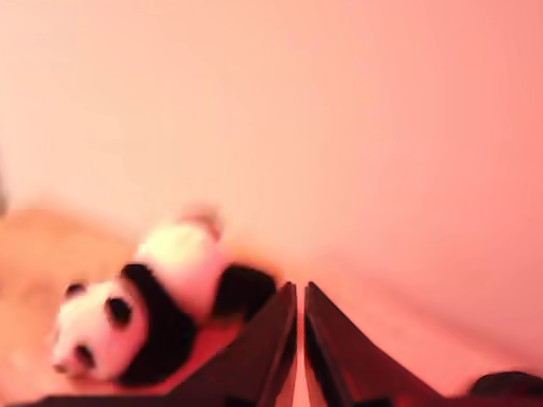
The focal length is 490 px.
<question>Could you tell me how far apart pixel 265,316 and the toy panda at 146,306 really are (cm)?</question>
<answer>26.2 centimeters</answer>
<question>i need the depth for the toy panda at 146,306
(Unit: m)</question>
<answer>0.351 meters</answer>
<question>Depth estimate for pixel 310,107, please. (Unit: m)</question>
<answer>0.538 meters</answer>
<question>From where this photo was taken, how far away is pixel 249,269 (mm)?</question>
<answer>399 millimeters</answer>
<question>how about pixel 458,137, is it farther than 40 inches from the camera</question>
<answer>no</answer>
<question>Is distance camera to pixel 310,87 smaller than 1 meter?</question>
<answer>yes</answer>
